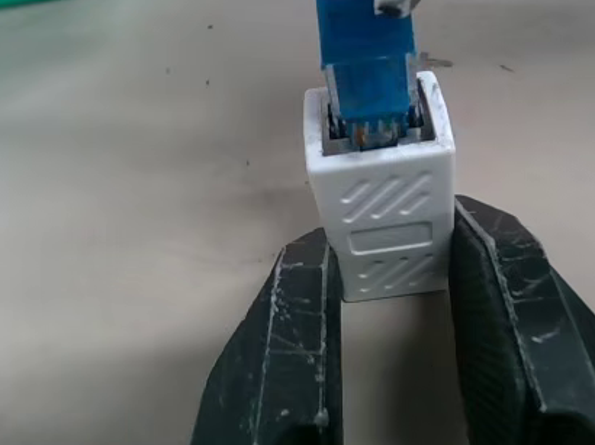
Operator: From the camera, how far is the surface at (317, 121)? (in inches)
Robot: The depth is 3.3 in.
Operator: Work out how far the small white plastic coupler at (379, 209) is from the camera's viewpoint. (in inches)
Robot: 3.3 in or so.
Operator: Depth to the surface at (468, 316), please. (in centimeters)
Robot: 7.9 cm from the camera.
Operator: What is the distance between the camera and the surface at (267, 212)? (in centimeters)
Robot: 10.9 cm or so.
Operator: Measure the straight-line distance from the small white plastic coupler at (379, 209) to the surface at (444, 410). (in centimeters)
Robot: I'd say 3.1 cm.
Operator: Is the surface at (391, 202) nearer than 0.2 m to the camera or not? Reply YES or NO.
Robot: YES.
